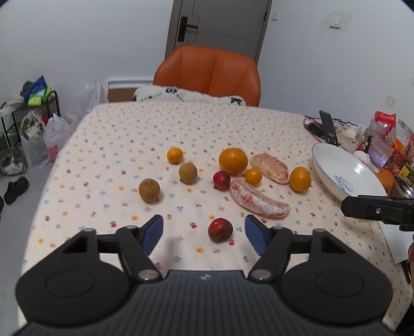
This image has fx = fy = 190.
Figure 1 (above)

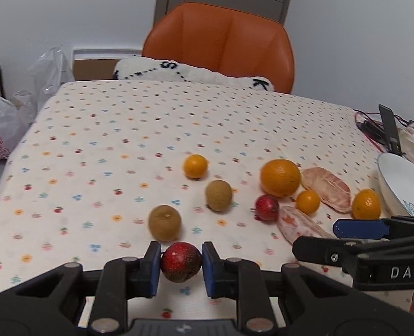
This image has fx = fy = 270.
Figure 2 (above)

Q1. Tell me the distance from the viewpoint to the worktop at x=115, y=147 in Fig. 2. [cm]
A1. Close to 28.3cm.

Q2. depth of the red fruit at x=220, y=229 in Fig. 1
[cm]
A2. It's about 18.7cm away.

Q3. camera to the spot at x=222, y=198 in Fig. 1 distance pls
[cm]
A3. It's about 25.0cm away.

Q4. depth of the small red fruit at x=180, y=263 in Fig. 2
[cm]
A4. 13.1cm, roughly.

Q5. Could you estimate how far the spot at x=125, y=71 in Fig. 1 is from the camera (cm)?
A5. 139.4cm or so.

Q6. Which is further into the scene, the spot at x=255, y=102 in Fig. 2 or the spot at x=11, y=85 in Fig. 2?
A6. Farther: the spot at x=11, y=85 in Fig. 2

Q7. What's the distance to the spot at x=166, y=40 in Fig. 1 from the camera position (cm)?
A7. Maybe 132.1cm.

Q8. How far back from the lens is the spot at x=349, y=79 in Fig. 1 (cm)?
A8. It's roughly 79.3cm from the lens.

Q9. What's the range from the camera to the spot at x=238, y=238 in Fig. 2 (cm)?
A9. Roughly 21.7cm from the viewpoint.

